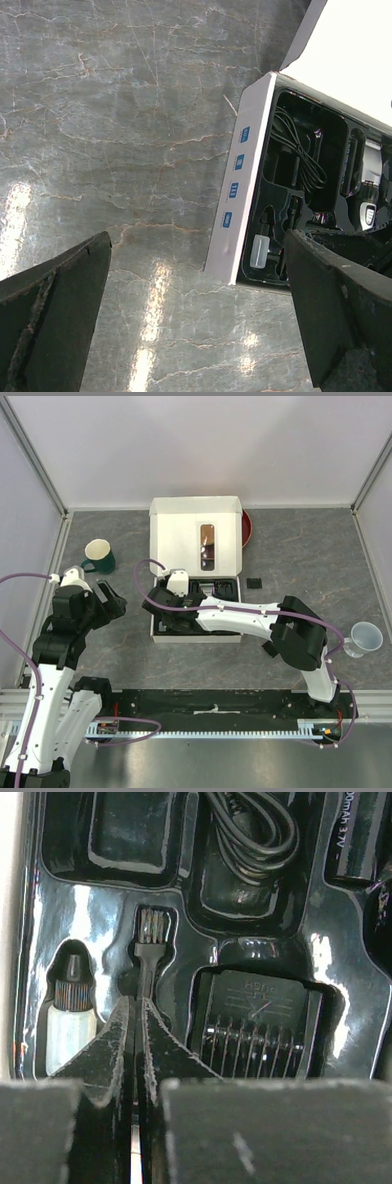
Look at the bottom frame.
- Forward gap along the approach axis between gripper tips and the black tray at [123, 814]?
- approx. 9.2cm
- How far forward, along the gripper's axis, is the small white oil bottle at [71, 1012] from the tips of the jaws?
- approx. 0.8cm
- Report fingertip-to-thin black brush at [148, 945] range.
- approx. 2.4cm
